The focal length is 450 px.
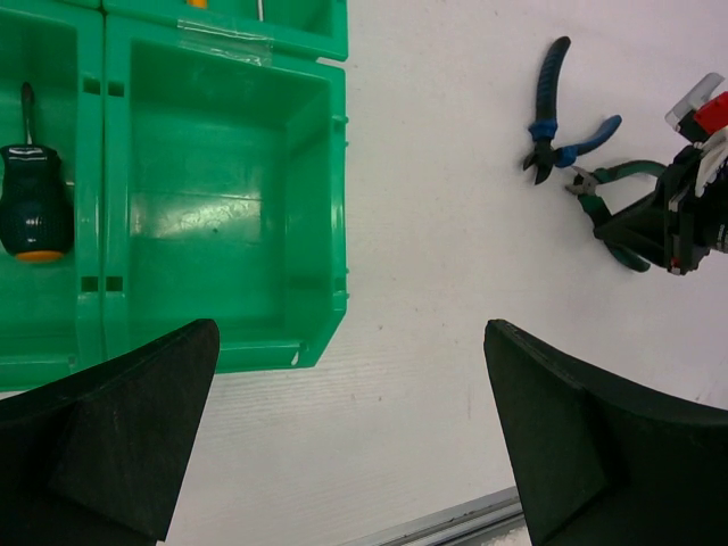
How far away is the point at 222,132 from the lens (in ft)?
0.96

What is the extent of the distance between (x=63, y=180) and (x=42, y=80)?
0.05 m

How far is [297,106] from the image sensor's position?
273mm

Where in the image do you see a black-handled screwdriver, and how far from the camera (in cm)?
(34, 199), 22.2 cm

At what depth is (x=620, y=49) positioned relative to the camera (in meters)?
0.48

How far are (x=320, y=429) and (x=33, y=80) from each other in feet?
0.91

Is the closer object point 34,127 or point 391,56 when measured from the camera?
point 34,127

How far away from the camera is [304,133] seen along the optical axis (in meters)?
0.28

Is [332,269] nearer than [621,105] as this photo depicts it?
Yes

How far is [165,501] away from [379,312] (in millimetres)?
247

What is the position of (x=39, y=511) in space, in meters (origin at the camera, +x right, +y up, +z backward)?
(-0.053, -0.037, -0.071)

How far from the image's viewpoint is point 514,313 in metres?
0.41

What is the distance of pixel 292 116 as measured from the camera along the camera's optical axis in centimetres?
28.7

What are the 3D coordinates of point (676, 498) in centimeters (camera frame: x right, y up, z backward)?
(4.2, -3.0, -6.0)

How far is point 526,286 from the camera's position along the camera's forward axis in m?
0.42

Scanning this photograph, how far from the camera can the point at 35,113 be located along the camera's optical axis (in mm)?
244

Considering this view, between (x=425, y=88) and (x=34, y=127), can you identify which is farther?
(x=425, y=88)

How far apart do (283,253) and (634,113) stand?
436 mm
